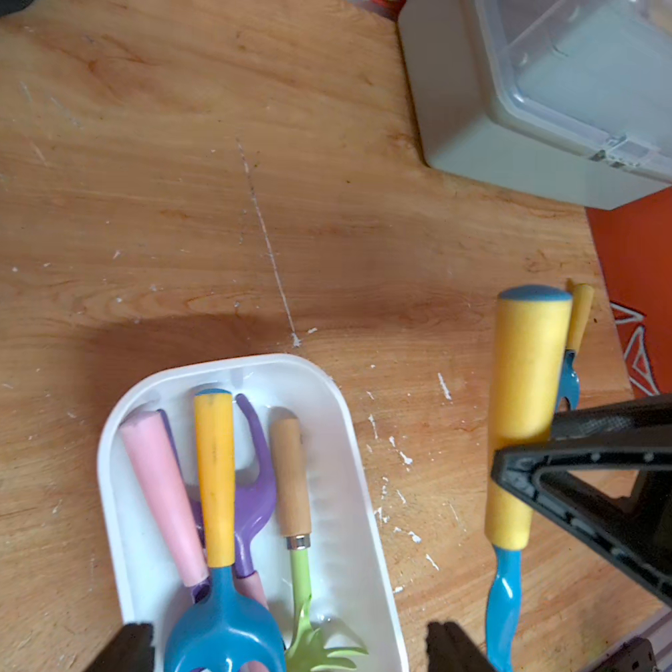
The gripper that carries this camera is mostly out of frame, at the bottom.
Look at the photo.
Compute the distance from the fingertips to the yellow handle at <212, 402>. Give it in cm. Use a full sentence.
The gap from the gripper tips to the yellow handle at <212, 402> is around 19.7cm.
